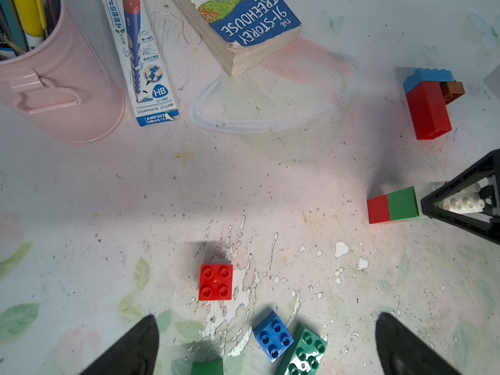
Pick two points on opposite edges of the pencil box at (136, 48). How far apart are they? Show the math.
Actual size ≈ 4.6 cm
Endpoints: (118, 54), (155, 43)
Apparent size = √((155 − 118)² + (54 − 43)²) = 39 px
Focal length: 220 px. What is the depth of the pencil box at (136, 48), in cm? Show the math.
Depth = focal length × actual size ÷ apparent size = 220 × 4.6 ÷ 39 = 25.9 cm
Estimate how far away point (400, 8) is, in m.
0.41
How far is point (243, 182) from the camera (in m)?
0.28
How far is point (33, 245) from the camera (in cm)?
22.6
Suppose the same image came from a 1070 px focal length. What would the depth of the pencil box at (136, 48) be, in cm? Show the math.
Depth = focal length × actual size ÷ apparent size = 1070 × 4.6 ÷ 39 = 126.2 cm
